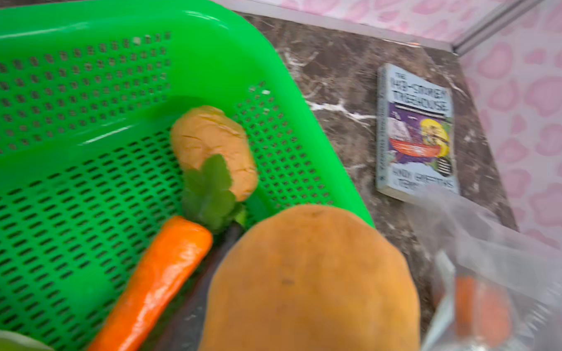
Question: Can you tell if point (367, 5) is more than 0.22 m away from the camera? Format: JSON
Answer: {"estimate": true}

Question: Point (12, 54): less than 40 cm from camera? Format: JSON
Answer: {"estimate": true}

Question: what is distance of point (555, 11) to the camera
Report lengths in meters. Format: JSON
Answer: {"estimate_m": 0.500}

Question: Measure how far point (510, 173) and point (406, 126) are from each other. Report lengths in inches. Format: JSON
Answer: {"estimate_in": 15.0}

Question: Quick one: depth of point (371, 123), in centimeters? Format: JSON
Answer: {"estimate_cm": 40.7}

